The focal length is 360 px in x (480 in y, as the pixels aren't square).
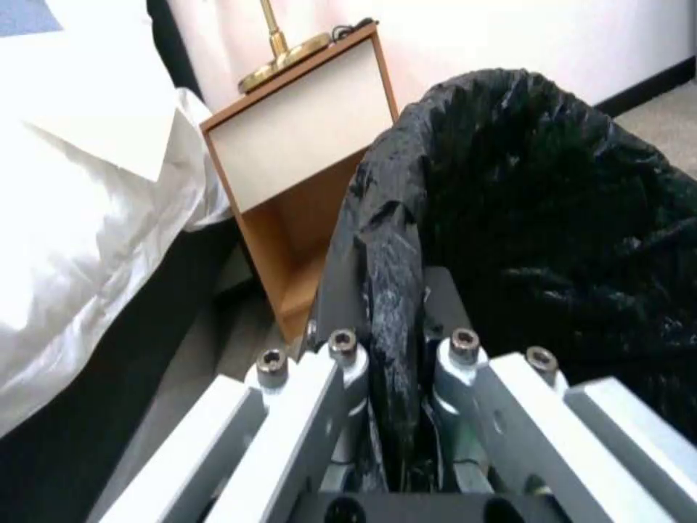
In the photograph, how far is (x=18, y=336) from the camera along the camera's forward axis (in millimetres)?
315

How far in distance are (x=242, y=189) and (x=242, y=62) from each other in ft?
1.284

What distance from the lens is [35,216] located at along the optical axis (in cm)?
36.4

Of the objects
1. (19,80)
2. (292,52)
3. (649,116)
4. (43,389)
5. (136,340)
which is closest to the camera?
(43,389)

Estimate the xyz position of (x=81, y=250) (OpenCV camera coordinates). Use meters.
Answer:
(-0.314, -0.008, 0.412)

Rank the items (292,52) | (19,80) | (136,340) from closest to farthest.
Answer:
(19,80) < (136,340) < (292,52)

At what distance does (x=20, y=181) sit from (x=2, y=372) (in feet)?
0.502

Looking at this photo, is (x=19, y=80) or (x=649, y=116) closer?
(x=19, y=80)

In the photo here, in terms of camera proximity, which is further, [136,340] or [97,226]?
[136,340]

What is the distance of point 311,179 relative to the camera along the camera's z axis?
3.614 ft

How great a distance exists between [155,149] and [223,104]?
615 mm

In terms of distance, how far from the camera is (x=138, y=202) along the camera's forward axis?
516mm

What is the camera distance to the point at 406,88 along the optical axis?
3.385ft

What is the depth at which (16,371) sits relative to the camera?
313 mm

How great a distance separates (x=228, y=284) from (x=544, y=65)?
3.621 ft

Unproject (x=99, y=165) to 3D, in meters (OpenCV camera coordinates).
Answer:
(-0.330, -0.094, 0.464)

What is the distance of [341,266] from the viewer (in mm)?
123

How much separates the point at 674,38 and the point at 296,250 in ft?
3.867

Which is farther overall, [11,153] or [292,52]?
[292,52]

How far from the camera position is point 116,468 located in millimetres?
452

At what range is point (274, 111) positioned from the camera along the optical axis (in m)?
0.730

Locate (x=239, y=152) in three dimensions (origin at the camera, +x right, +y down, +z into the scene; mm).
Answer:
(-233, -173, 756)

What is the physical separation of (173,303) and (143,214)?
16.7cm
